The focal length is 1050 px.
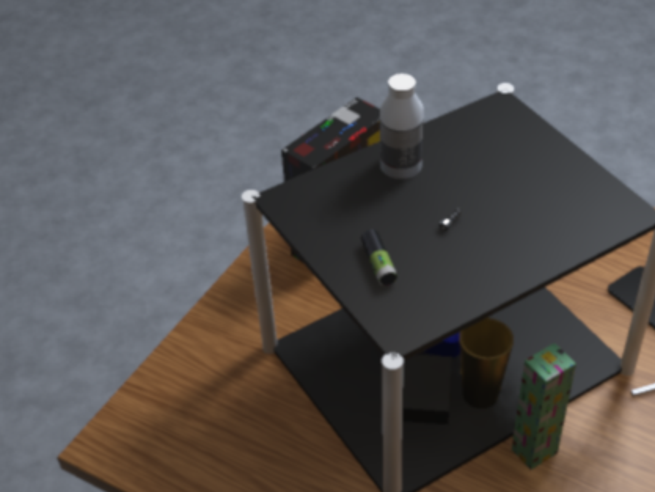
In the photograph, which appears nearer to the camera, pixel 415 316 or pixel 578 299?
pixel 415 316

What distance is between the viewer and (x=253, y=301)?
1.518 meters

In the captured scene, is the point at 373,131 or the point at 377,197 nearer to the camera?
the point at 377,197

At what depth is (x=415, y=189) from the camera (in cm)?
125.2

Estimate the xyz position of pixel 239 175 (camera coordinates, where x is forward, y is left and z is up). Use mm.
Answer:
(2908, 241, 194)

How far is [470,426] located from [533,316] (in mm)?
212

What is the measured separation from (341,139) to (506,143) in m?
0.249

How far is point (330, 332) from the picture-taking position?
1.455 m

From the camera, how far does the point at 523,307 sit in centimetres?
147.2

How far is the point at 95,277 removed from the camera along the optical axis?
2.652 m

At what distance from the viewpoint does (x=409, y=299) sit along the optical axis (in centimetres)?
112.7

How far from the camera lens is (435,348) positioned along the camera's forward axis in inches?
55.40

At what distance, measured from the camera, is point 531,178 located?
1.258 m

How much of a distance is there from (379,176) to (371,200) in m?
0.043

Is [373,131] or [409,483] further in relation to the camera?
[373,131]

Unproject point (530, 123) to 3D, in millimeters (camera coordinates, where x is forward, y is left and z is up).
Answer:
(1334, -259, 157)

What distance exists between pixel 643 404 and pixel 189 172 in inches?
71.17
